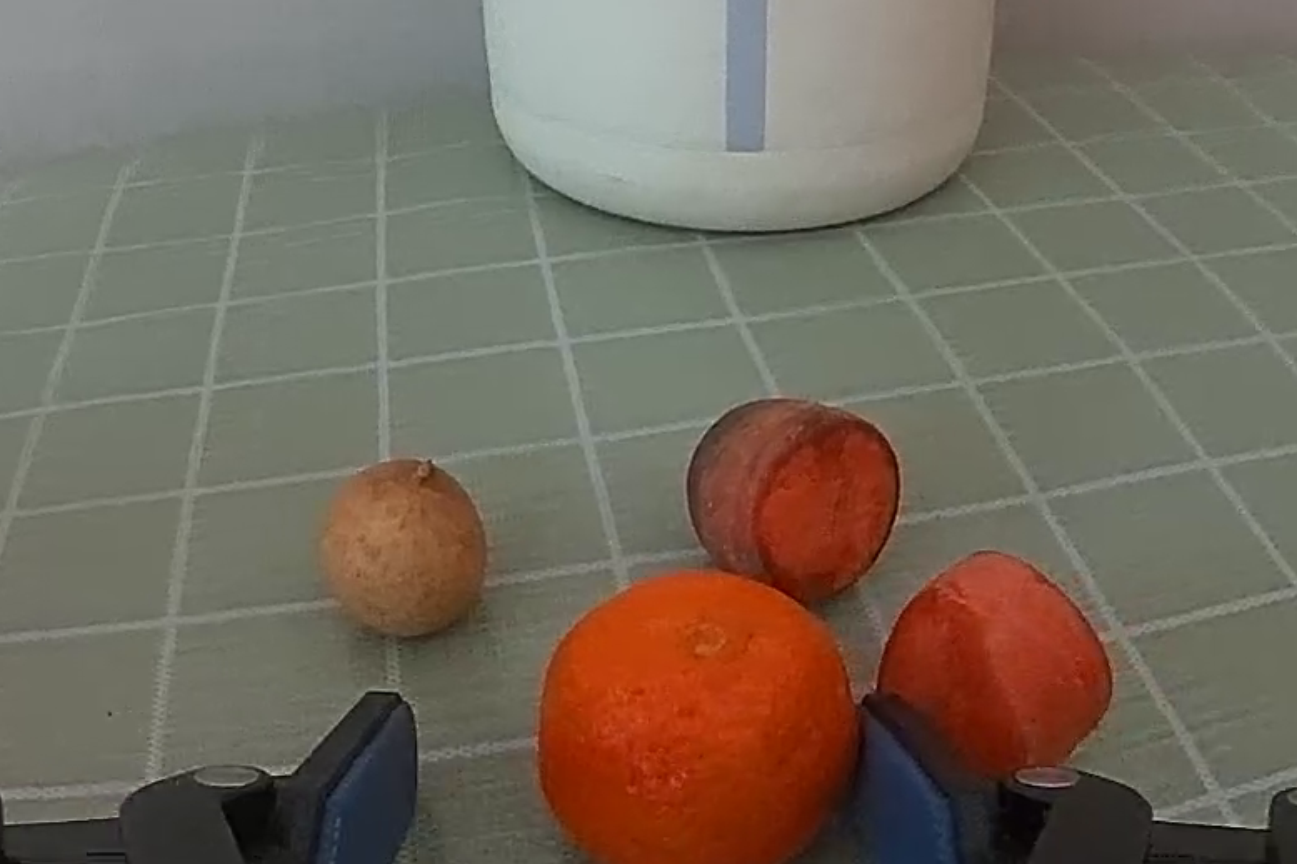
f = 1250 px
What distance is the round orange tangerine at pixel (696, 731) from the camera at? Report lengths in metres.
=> ~0.13 m
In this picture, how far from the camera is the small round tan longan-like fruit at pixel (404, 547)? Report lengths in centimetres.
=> ~18 cm
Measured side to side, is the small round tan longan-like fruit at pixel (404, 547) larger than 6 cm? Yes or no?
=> No
